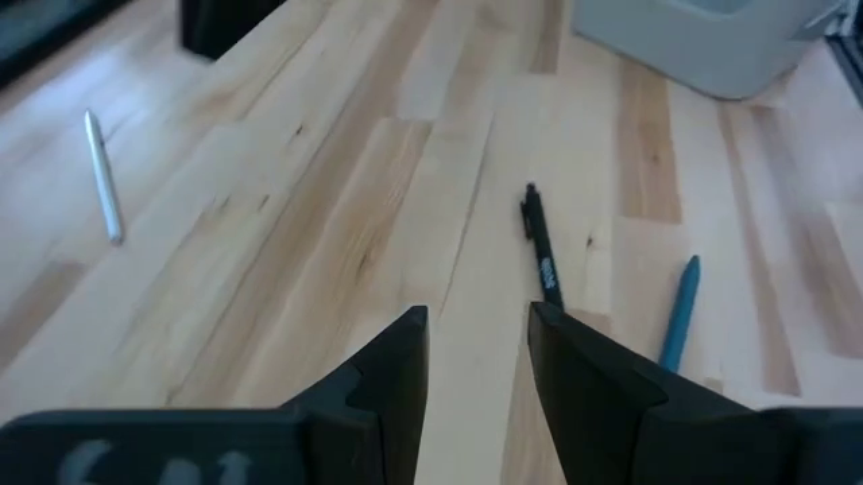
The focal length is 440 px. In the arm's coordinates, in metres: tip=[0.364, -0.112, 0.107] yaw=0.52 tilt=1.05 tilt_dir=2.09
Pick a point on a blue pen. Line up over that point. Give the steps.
Blue pen: at (684, 301)
Going straight down, the gripper lands at: (460, 452)
Error right in the picture ~ 0.124 m
Error up in the picture ~ 0.073 m
Picture right, in the arm's axes = (cos(yaw), sin(yaw)) = (cos(0.52), sin(0.52)) = (0.868, 0.497)
Picture up, in the arm's axes = (-sin(yaw), cos(yaw)) = (-0.497, 0.868)
Move = error right * picture right + error up * picture up = 0.124 * (0.868, 0.497) + 0.073 * (-0.497, 0.868) = (0.071, 0.125) m
Target = tip + move = (0.364, -0.112) + (0.071, 0.125) = (0.435, 0.013) m
Length of the move = sqrt(0.071**2 + 0.125**2) = 0.144 m
Lined up before moving (within 0.02 m)? 0.144 >= 0.02, so no
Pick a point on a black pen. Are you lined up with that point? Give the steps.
Black pen: at (531, 206)
Going straight down, the gripper lands at: (460, 452)
Error right in the picture ~ 0.050 m
Error up in the picture ~ 0.143 m
Picture right, in the arm's axes = (cos(yaw), sin(yaw)) = (cos(0.52), sin(0.52)) = (0.868, 0.497)
Picture up, in the arm's axes = (-sin(yaw), cos(yaw)) = (-0.497, 0.868)
Move = error right * picture right + error up * picture up = 0.050 * (0.868, 0.497) + 0.143 * (-0.497, 0.868) = (-0.028, 0.149) m
Target = tip + move = (0.364, -0.112) + (-0.028, 0.149) = (0.336, 0.037) m
Length of the move = sqrt((-0.028)**2 + 0.149**2) = 0.152 m
Lined up (within 0.02 m)? 0.152 >= 0.02, so no
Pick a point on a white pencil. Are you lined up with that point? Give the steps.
White pencil: at (95, 132)
Going straight down, the gripper lands at: (460, 452)
Error right in the picture ~ -0.295 m
Error up in the picture ~ 0.248 m
Picture right, in the arm's axes = (cos(yaw), sin(yaw)) = (cos(0.52), sin(0.52)) = (0.868, 0.497)
Picture up, in the arm's axes = (-sin(yaw), cos(yaw)) = (-0.497, 0.868)
Move = error right * picture right + error up * picture up = -0.295 * (0.868, 0.497) + 0.248 * (-0.497, 0.868) = (-0.379, 0.069) m
Target = tip + move = (0.364, -0.112) + (-0.379, 0.069) = (-0.015, -0.043) m
Length of the move = sqrt((-0.379)**2 + 0.069**2) = 0.385 m
Lined up (within 0.02 m)? 0.385 >= 0.02, so no
